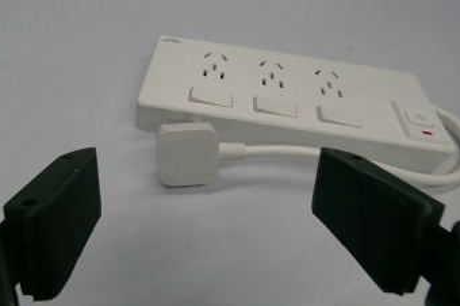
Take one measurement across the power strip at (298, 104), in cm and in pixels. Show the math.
Real size ≈ 20.9 cm
Endpoints: (145, 81), (443, 126)
Size in pixels = √((443 - 145)² + (126 - 81)²) = 301 px
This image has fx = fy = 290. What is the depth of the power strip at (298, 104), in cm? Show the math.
Depth = focal length × real size / size in pixels = 290 × 20.9 / 301 = 20.1 cm
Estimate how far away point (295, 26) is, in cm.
32.2
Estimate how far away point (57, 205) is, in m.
0.074
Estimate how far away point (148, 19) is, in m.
0.306
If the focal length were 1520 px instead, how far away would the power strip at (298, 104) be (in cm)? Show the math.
Depth = focal length × real size / size in pixels = 1520 × 20.9 / 301 = 105.5 cm
